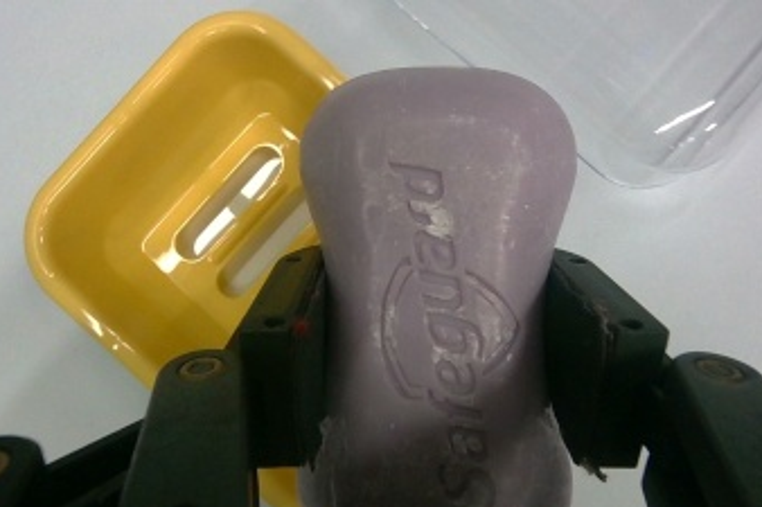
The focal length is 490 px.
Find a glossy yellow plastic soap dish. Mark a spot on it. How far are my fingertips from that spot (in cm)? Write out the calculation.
Where the fingertips would meet: pixel (429, 279), depth ≈ 11.2 cm
Glossy yellow plastic soap dish: pixel (167, 217), depth ≈ 14.7 cm
Ahead = object depth - fingertip depth = 14.7 - 11.2 = 3.5 cm
Right of the fingertips ≈ -7.6 cm
Down from the fingertips ≈ -1.8 cm
Distance = √(ahead² + right² + down²) = √(3.5² + (-7.6)² + (-1.8)²) = 8.6 cm
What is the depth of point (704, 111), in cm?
15.6
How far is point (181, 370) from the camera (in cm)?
6.8
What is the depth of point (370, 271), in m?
0.07
